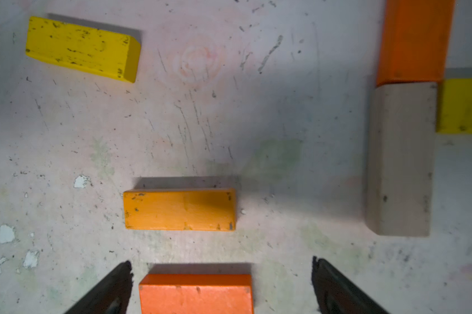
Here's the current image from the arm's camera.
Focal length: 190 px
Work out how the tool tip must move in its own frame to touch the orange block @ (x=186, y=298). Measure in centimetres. left: 2.5 cm, then down: 6.5 cm, then forward: 2.3 cm
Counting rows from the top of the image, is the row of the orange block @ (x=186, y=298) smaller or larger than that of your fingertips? larger
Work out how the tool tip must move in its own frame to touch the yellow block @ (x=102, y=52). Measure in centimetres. left: 9.0 cm, then up: 9.3 cm, then forward: 10.0 cm
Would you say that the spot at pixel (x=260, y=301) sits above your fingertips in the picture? no
